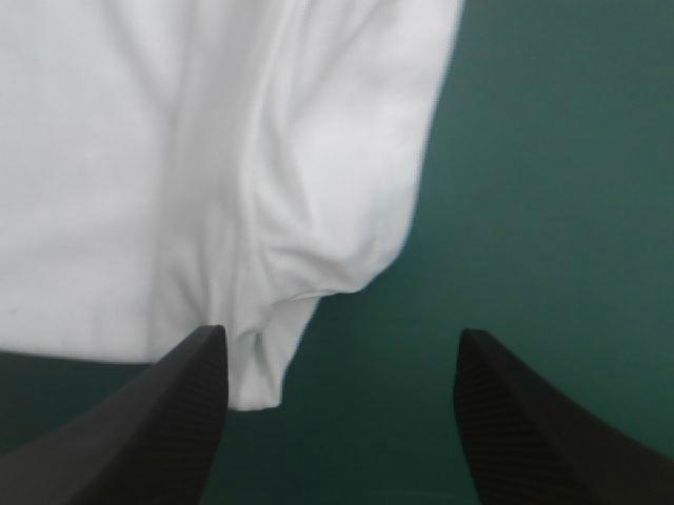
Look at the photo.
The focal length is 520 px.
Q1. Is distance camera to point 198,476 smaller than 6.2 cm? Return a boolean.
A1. false

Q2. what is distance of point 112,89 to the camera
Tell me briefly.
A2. Point 112,89 sits about 21.8 cm away.

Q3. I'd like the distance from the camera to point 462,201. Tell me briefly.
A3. Looks like 22.7 cm.

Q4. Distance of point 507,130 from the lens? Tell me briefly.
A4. Approximately 22.3 cm.

